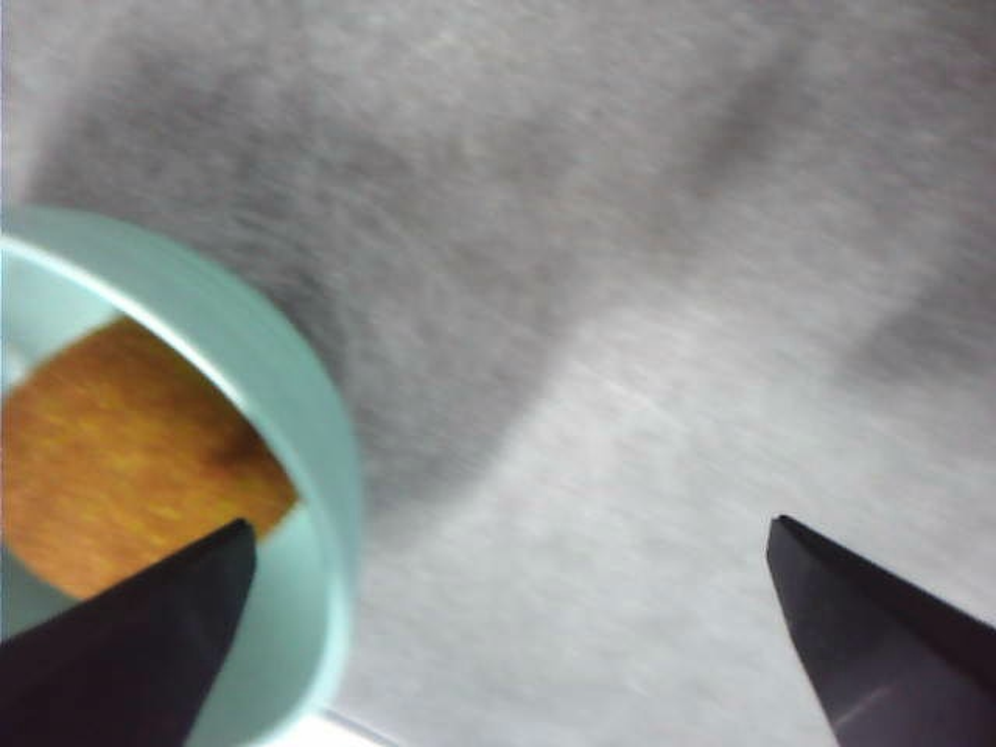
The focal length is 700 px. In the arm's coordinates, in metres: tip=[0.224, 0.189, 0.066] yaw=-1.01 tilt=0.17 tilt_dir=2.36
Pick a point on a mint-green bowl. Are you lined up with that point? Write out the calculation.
Mint-green bowl: pixel (78, 268)
Spot straight below the gripper: (545, 426)
Gap right in the picture ≈ -0.057 m
Gap up in the picture ≈ 0.050 m
Picture right, in the arm's axes = (cos(yaw), sin(yaw)) = (cos(-1.01), sin(-1.01)) = (0.532, -0.847)
Picture up, in the arm's axes = (-sin(yaw), cos(yaw)) = (0.847, 0.532)
Move = gap right × picture right + gap up × picture up = -0.057 × (0.532, -0.847) + 0.050 × (0.847, 0.532) = (0.012, 0.075) m
Target = tip + move = (0.224, 0.189) + (0.012, 0.075) = (0.236, 0.264) m
Length of the move = √(0.012² + 0.075²) = 0.076 m
Lined up (within 0.02 m)? 0.076 ≥ 0.02, so no
